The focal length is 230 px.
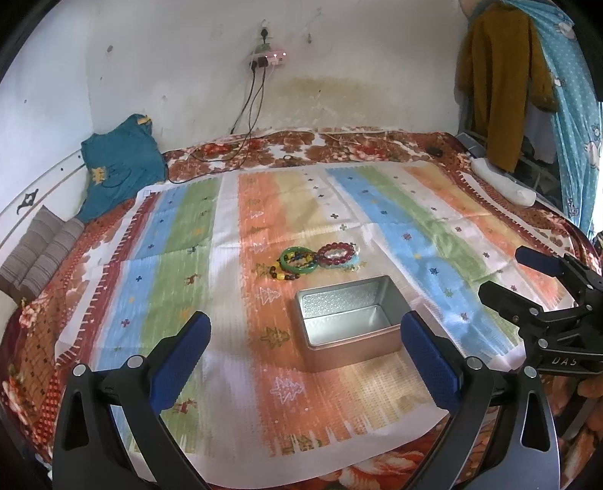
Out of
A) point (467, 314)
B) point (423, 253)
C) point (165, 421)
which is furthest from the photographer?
point (423, 253)

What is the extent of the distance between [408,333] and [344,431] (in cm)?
19.0

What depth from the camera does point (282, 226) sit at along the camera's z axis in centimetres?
53.8

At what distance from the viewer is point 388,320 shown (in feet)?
1.07

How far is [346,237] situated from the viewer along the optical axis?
0.50 metres

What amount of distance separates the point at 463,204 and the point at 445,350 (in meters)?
0.79

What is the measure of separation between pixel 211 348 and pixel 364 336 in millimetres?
208

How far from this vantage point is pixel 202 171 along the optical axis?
2.724 feet

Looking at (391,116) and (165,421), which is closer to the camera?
(165,421)

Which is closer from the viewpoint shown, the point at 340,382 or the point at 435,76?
the point at 340,382

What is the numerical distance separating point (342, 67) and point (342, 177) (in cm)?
63.6

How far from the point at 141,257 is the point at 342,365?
0.48m

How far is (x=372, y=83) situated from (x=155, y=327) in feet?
4.25

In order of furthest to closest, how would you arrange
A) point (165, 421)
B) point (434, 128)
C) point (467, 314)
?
point (434, 128) > point (467, 314) > point (165, 421)

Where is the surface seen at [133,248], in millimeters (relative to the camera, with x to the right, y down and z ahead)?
(-427, 6, 481)

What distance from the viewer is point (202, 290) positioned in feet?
1.26

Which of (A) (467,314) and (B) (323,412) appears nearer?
(B) (323,412)

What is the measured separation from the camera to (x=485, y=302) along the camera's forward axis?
0.12m

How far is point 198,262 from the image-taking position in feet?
1.43

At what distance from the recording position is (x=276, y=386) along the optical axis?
252 mm

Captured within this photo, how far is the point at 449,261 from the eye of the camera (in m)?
0.44

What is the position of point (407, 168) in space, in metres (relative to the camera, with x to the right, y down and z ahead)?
(0.441, -0.323, 0.871)

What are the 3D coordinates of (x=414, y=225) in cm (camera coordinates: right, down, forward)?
(28.7, -5.2, 54.3)
